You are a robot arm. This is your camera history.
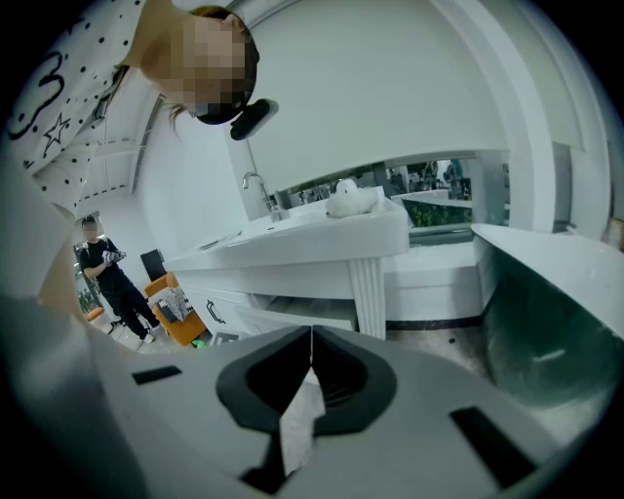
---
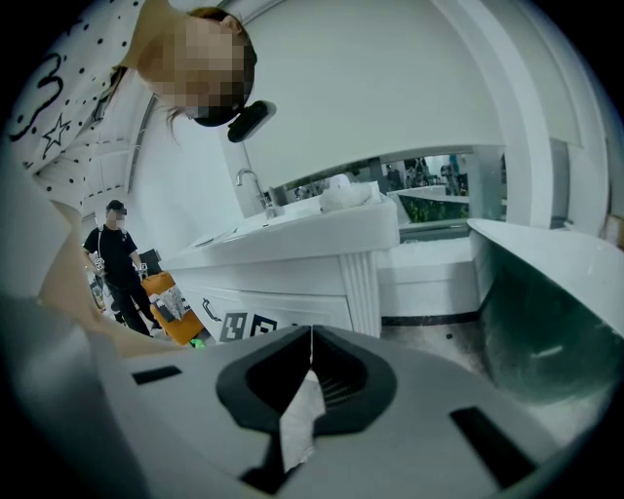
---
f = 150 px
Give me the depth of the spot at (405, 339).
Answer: roughly 0.675 metres
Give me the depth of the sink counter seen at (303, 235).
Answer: roughly 0.172 metres
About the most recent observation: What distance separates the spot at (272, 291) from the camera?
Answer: roughly 0.292 metres
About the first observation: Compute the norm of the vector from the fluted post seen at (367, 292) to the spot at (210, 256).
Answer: roughly 0.333 metres
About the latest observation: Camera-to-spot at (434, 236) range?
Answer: roughly 0.793 metres
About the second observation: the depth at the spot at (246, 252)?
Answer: roughly 0.222 metres
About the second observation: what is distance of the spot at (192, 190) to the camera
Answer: roughly 1.007 metres
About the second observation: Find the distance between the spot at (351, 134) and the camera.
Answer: roughly 0.638 metres
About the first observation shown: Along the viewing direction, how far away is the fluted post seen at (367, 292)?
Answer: roughly 0.212 metres
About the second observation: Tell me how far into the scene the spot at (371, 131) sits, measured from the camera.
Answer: roughly 0.597 metres
